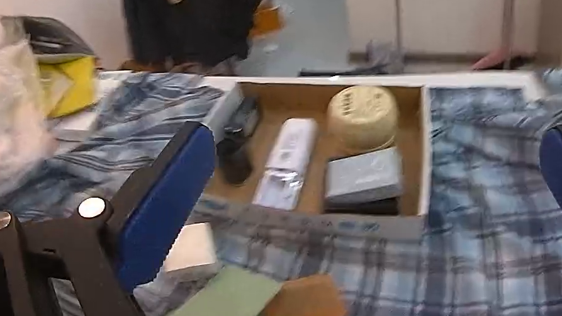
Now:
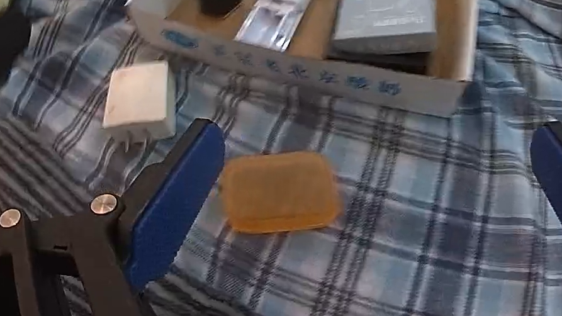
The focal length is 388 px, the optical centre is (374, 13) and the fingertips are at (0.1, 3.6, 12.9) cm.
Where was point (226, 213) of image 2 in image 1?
out of view
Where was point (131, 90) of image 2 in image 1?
[183, 246]
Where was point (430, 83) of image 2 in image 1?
[399, 220]
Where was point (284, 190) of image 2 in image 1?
[305, 302]
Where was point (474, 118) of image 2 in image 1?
[439, 236]
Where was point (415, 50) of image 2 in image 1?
[387, 196]
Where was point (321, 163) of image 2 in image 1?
[328, 282]
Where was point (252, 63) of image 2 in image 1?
[270, 219]
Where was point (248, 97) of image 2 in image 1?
[271, 242]
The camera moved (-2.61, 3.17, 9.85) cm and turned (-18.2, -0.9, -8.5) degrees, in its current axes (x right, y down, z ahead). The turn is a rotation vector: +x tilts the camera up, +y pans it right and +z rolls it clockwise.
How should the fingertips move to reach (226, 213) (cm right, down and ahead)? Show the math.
Same point in image 1: out of view, so can't triangulate
Depth ≈ 17.1 cm
Right of the camera ≈ -7.6 cm
Down from the camera ≈ 10.3 cm
From the fingertips = (right, down, depth) - fingertips = (-7.6, 10.3, 17.1) - (0.1, 3.6, 12.9) = (-7.7, 6.7, 4.2) cm
Is that point where the fingertips would close? no
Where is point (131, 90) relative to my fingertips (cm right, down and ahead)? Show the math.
Same point in image 1: (183, 246)
Lens distortion: too large to triangulate
Depth ≈ 21.1 cm
Right of the camera ≈ -15.7 cm
Down from the camera ≈ 5.0 cm
From the fingertips = (right, down, depth) - fingertips = (-15.7, 5.0, 21.1) - (0.1, 3.6, 12.9) = (-15.8, 1.4, 8.2) cm
Is that point where the fingertips would close? no
